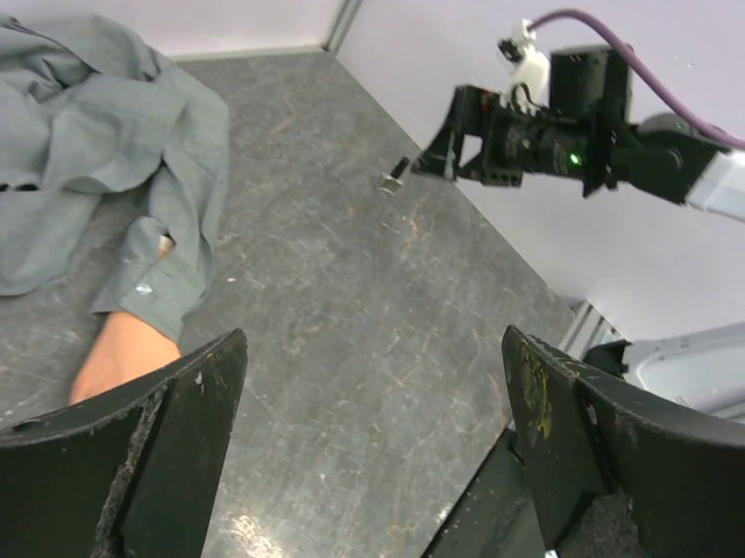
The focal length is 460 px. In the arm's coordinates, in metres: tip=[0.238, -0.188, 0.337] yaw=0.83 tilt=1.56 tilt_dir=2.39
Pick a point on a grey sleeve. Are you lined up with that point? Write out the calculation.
Grey sleeve: at (154, 290)
Spot straight below the gripper: (202, 521)
Gap right in the image ≈ -0.092 m
Gap up in the image ≈ 0.176 m
Image right, in the arm's axes = (cos(yaw), sin(yaw)) = (cos(0.83), sin(0.83)) = (0.675, 0.738)
Image up, in the arm's axes = (-sin(yaw), cos(yaw)) = (-0.738, 0.675)
Move = gap right × image right + gap up × image up = -0.092 × (0.675, 0.738) + 0.176 × (-0.738, 0.675) = (-0.192, 0.051) m
Goal = tip + move = (0.238, -0.188) + (-0.192, 0.051) = (0.046, -0.137) m
Distance to move = √((-0.192)² + 0.051²) = 0.199 m
Lined up (within 0.02 m)? 0.199 ≥ 0.02, so no
